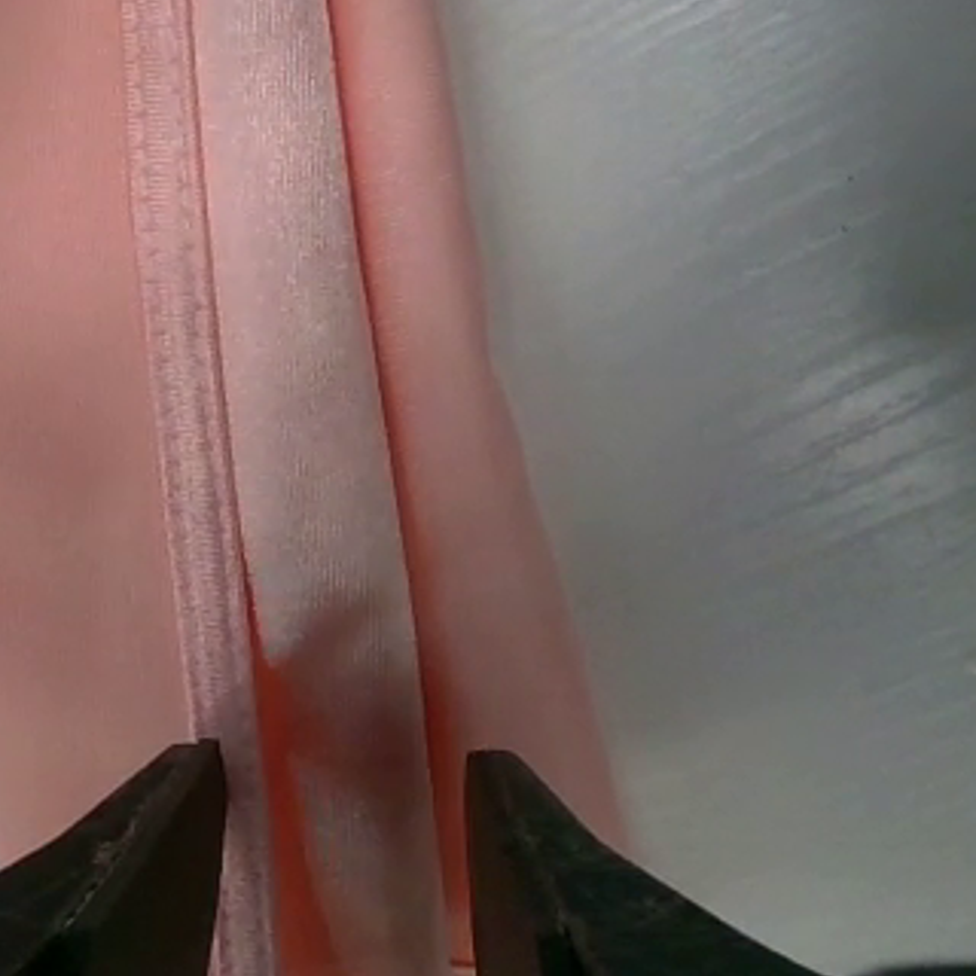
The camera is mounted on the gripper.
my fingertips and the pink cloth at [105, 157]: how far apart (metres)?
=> 0.081 m
